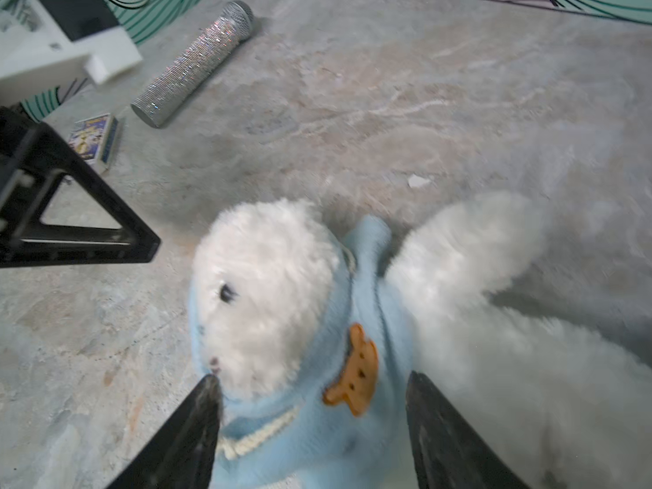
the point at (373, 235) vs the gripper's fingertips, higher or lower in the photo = Higher.
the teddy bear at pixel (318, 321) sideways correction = Right: 5 mm.
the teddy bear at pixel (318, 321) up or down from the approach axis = Down.
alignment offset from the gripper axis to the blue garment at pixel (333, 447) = Right: 11 mm, down: 64 mm.
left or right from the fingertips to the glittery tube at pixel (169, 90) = Left.
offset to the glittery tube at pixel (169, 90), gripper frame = Left: 187 mm, up: 55 mm, forward: 370 mm.
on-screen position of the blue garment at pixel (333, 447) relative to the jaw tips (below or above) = Below.
